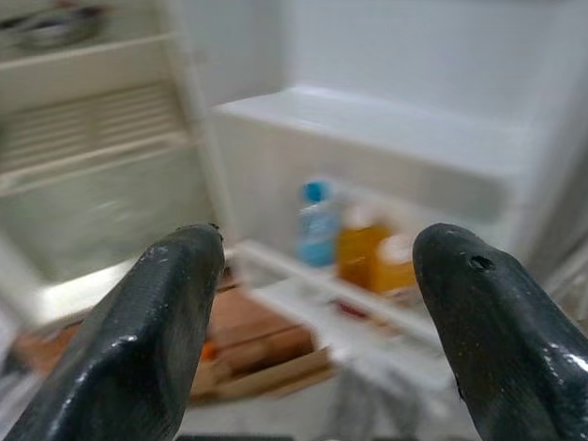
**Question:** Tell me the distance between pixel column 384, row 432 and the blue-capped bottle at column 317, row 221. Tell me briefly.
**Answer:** Around 530 mm.

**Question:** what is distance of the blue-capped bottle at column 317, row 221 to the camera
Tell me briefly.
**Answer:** I'd say 480 mm.

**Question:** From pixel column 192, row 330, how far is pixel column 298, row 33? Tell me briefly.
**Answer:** My estimate is 367 mm.

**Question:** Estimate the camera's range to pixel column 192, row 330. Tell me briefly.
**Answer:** Roughly 77 mm from the viewpoint.

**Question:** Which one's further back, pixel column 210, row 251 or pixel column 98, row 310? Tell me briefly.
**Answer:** It's pixel column 210, row 251.

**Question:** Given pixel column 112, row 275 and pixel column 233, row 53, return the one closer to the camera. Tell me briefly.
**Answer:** Pixel column 233, row 53.

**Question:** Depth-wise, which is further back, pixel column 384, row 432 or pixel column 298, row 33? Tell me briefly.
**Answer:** I think pixel column 384, row 432.

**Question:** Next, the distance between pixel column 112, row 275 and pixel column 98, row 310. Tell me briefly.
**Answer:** Estimated: 783 mm.

